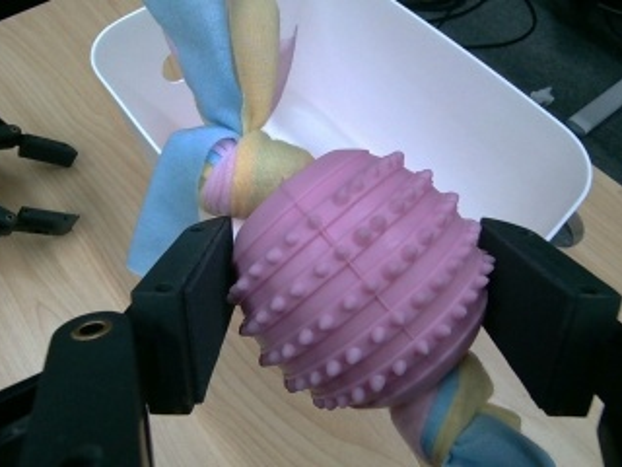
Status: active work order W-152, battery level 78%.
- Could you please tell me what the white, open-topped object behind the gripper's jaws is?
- A white plastic bin
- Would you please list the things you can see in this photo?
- I can see a pink studded ball with knotted fabric strips, a white bin, black gripper jaws, another black gripper at the left, a wooden-looking table and some dark cables.
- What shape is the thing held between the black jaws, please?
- Its main part is round like a ball, with raised ridges and small studs.
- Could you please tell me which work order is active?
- W-152
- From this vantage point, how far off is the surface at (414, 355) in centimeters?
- 7.8 cm.
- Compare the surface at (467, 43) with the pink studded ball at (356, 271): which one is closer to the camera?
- The pink studded ball at (356, 271).
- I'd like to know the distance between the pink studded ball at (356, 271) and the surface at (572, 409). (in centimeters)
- 4.5 cm.
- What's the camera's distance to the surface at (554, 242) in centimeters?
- 37.0 cm.
